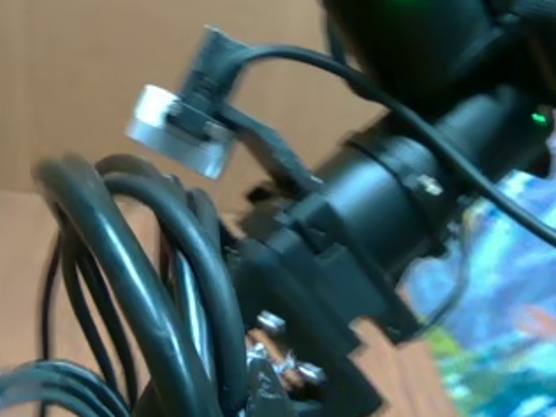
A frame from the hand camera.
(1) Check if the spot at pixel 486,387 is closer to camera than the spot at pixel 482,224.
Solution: no
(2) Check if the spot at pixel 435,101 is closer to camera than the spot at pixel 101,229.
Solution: no
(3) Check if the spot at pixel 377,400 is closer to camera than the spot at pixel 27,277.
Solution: yes
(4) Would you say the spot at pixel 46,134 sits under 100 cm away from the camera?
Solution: yes
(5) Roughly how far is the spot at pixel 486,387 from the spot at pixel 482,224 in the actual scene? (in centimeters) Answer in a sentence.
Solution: The distance of the spot at pixel 486,387 from the spot at pixel 482,224 is about 40.5 cm.
